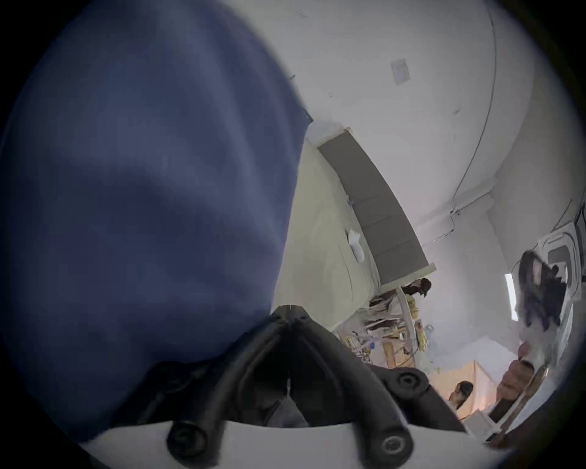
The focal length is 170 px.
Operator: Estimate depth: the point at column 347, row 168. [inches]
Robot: 42.6 in
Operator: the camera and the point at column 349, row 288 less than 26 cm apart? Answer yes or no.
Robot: no
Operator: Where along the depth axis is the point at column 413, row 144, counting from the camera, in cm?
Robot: 149.7 cm
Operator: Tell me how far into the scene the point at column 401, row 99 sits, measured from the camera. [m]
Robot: 0.997 m
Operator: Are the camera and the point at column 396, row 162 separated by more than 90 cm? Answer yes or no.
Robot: yes
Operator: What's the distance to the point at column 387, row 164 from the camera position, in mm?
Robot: 1756 mm
